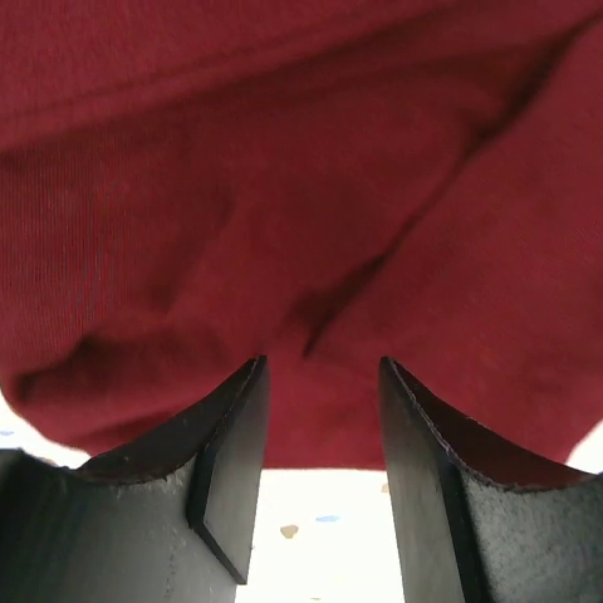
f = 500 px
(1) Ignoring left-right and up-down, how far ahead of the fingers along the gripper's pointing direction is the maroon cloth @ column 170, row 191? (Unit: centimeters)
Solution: 2.4
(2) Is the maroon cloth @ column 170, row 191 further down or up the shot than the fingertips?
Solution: up
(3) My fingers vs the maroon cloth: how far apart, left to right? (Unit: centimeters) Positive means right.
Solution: -4.0
